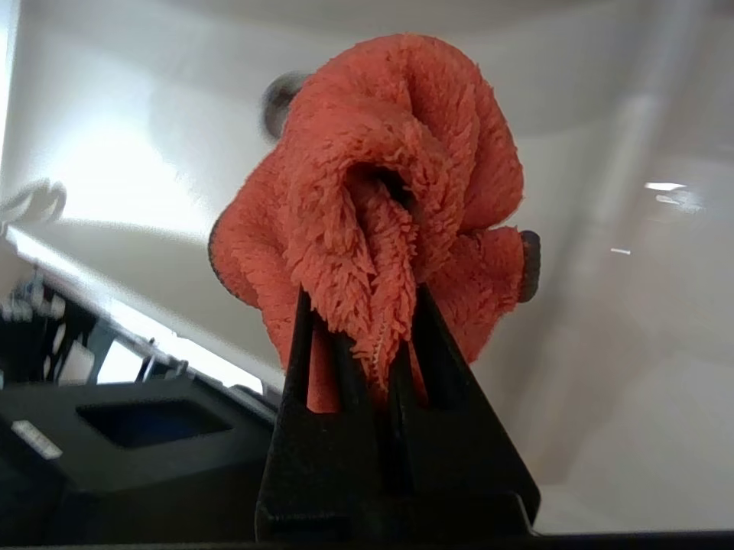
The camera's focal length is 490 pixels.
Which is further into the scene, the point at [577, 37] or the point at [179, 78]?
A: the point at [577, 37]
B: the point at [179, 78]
B
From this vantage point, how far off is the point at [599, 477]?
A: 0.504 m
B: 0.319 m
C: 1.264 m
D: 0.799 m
B
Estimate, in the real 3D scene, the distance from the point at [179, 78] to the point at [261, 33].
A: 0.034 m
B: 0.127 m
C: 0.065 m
B
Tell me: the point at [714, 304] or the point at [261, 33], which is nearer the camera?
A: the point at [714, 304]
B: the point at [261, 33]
A
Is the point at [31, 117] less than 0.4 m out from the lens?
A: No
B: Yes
A
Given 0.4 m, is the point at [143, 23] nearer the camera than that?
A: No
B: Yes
A
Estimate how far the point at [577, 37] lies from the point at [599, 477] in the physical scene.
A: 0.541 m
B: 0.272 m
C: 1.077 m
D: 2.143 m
B
